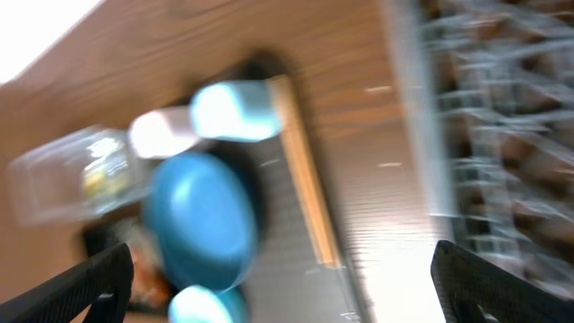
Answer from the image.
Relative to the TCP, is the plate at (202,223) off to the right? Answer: no
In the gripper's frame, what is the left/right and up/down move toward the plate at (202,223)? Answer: It's 13.4 centimetres to the left and 21.5 centimetres down.
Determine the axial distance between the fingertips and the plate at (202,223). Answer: 30.9 centimetres ahead.
